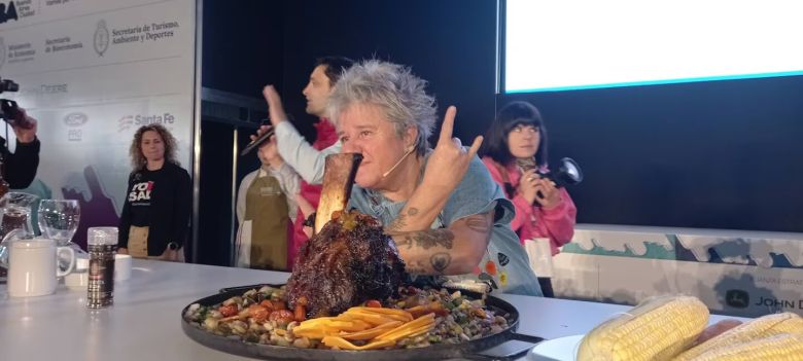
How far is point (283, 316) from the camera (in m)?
1.033
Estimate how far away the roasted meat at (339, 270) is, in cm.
114.0
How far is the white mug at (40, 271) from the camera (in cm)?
143.8
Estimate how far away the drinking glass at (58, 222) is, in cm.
173.7
